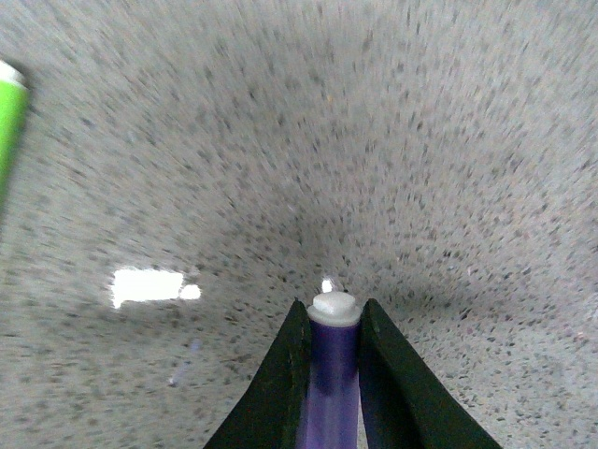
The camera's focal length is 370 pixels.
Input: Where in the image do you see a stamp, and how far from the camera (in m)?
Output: There isn't a stamp in this view.
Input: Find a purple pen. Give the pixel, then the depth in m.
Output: (332, 379), 0.09m
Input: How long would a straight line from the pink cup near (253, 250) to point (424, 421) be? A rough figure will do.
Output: I don't see the pink cup anywhere in the frame.
